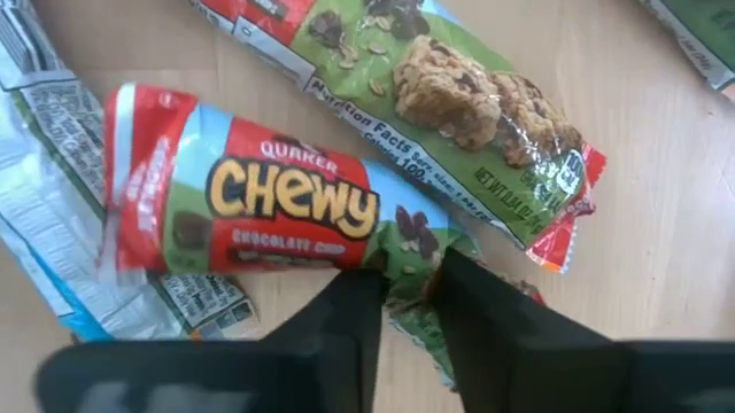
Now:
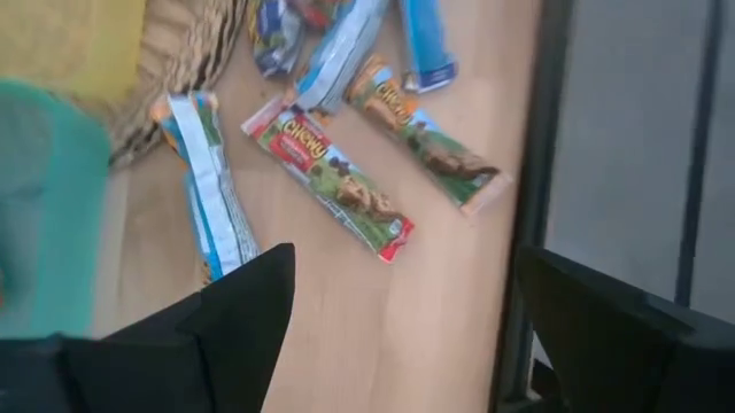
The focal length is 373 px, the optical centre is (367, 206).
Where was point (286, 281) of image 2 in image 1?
on the gripper
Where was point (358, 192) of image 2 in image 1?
[463, 82]
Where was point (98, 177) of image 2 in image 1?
out of view
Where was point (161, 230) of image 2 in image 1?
out of view
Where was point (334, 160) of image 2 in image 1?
out of view
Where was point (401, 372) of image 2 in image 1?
out of view
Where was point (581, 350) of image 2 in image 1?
on the gripper
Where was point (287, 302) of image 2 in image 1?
on the gripper
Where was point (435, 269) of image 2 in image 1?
[644, 251]
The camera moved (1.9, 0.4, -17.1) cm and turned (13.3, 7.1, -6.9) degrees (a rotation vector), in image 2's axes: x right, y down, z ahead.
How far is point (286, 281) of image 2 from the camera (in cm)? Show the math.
Same point in image 1: it moves with the camera, so can't triangulate
Depth by eye ≈ 9.8 cm
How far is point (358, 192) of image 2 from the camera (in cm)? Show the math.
Same point in image 1: (463, 82)
Lens distortion: small
Corrected for the turn = (463, 82) rotated by (-13.3, -7.1, 6.9) degrees = (420, 183)
Shift in x = 420 - 358 = 62 px
Pixels from centre = 420 - 367 = 53 px
Depth = (focal length · move right - pixels from centre · move ahead) / shift = (373 · 1.9 - 53 · (-17.1)) / 62 = (708.7 - (-906.3)) / 62 = 1615 / 62 = 26.0 cm
